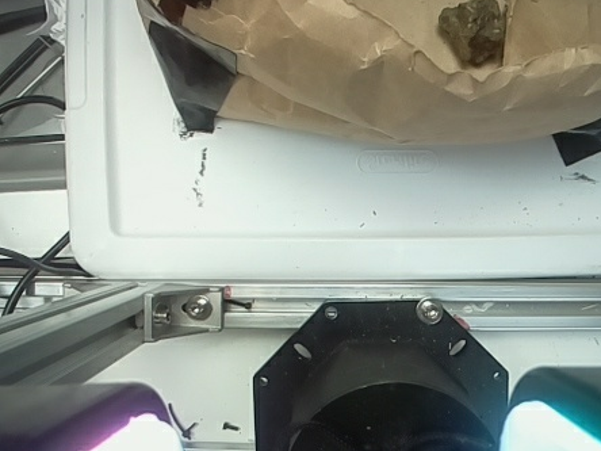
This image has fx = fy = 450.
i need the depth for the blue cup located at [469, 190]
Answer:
I can't find the blue cup in this picture.
Where in the image do you see the rock, and how far from the camera (in m)?
Answer:
[471, 30], 0.260 meters
What's the depth of the point at [330, 262] in this frame?
Answer:
0.275 meters
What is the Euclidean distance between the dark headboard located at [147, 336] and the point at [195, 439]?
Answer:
I can't tell, because I don't see any dark headboard.
Find an aluminium rail and give the pixel.
Answer:
[279, 308]
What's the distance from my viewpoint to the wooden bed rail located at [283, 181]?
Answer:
I don't see the wooden bed rail anywhere in the frame.
